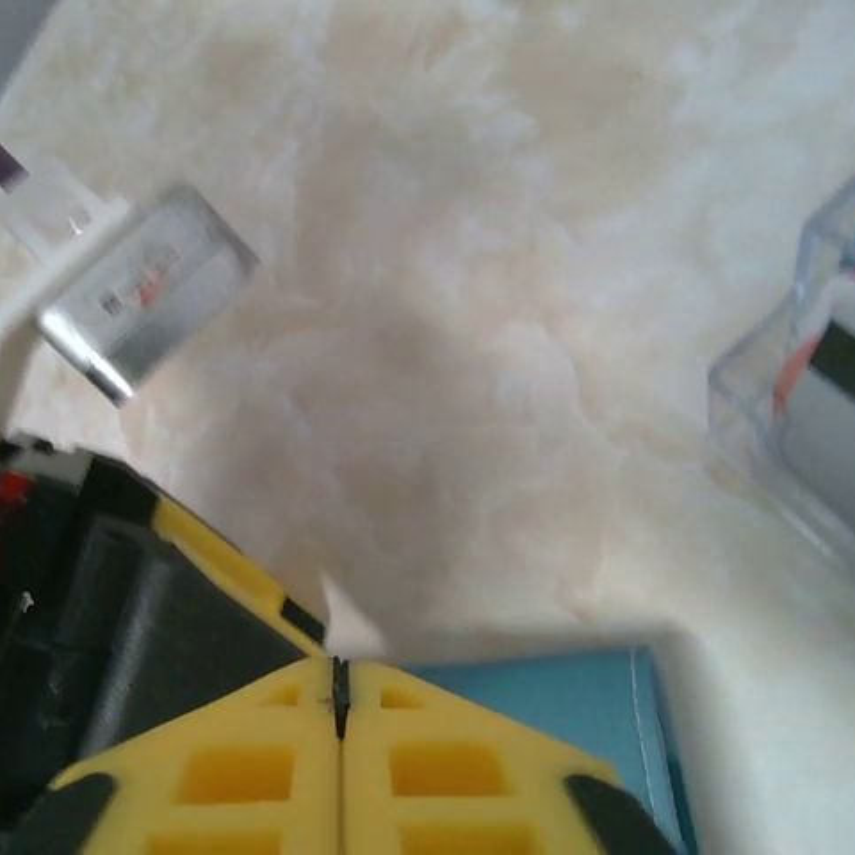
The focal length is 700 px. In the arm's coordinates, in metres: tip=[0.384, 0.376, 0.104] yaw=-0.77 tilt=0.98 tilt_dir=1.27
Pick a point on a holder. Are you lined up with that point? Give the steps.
Holder: at (570, 713)
Spot straight below the gripper: (536, 705)
Error right in the picture ≈ 0.008 m
Error up in the picture ≈ -0.002 m
Picture right, in the arm's axes = (cos(yaw), sin(yaw)) = (cos(-0.77), sin(-0.77)) = (0.718, -0.696)
Picture up, in the arm's axes = (-sin(yaw), cos(yaw)) = (0.696, 0.718)
Move = error right · picture right + error up · picture up = 0.008 · (0.718, -0.696) + (-0.002) · (0.696, 0.718) = (0.004, -0.007) m
Goal = tip + move = (0.384, 0.376) + (0.004, -0.007) = (0.388, 0.369) m
Distance to move = √(0.004² + (-0.007)²) = 0.008 m
Lined up (within 0.02 m)? 0.008 < 0.02, so yes
